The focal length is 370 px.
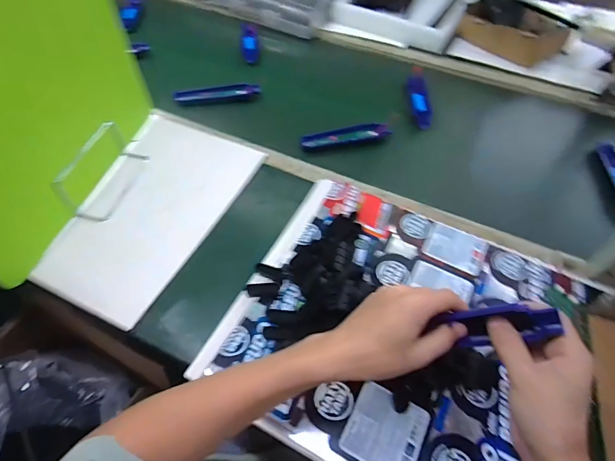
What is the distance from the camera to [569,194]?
2.344 ft

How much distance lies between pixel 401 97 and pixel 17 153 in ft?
2.303

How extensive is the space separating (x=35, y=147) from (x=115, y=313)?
0.814 feet

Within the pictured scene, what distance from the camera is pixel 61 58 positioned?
503mm

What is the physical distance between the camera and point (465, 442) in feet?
1.360

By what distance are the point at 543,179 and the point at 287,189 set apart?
540 millimetres

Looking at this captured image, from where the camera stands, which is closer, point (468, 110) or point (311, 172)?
point (311, 172)

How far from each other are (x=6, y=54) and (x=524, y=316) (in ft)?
2.032

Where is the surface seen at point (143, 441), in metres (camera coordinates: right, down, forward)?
(-0.136, 0.176, 0.312)

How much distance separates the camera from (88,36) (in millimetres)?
536

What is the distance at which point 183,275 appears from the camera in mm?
563

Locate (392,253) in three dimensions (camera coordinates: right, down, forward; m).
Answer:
(0.127, 0.034, 0.557)

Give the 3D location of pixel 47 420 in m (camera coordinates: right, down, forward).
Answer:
(-0.563, 0.413, 0.813)

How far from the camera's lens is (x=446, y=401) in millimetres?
442

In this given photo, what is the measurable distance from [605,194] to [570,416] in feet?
1.697

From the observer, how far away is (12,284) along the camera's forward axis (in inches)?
19.92

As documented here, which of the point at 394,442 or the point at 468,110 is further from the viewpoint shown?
the point at 468,110

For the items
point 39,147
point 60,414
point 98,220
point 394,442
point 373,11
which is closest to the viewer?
point 394,442

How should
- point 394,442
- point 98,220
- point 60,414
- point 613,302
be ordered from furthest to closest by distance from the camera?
1. point 60,414
2. point 98,220
3. point 613,302
4. point 394,442

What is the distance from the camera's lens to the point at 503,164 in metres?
0.859

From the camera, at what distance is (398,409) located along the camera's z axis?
0.433 metres

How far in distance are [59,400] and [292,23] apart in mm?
1012
